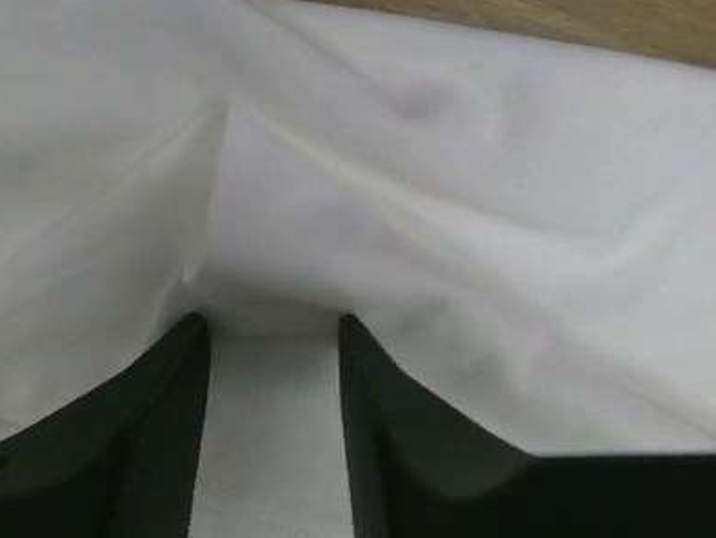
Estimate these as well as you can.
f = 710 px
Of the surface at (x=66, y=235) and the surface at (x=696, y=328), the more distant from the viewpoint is the surface at (x=696, y=328).
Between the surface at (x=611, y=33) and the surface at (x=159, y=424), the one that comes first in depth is the surface at (x=159, y=424).
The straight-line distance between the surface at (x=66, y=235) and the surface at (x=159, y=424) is 59 mm.
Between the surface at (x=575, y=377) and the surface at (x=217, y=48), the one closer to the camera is the surface at (x=217, y=48).
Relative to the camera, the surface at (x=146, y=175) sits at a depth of 138 mm.
